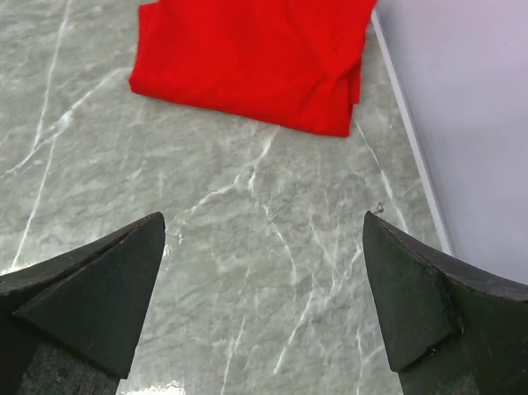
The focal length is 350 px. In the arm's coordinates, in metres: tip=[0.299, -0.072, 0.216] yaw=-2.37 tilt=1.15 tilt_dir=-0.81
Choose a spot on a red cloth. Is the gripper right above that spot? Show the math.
Red cloth: at (262, 44)
Where the gripper would land: (268, 255)
Error right in the image ≈ -0.009 m
Error up in the image ≈ 0.222 m
Image right, in the arm's axes = (cos(yaw), sin(yaw)) = (cos(-2.37), sin(-2.37)) = (-0.717, -0.697)
Image up, in the arm's axes = (-sin(yaw), cos(yaw)) = (0.697, -0.717)
Move = error right × image right + error up × image up = -0.009 × (-0.717, -0.697) + 0.222 × (0.697, -0.717) = (0.161, -0.153) m
Goal = tip + move = (0.299, -0.072) + (0.161, -0.153) = (0.460, -0.225) m
Length of the move = √(0.161² + (-0.153)²) = 0.222 m
Lined up (within 0.02 m)? 0.222 ≥ 0.02, so no
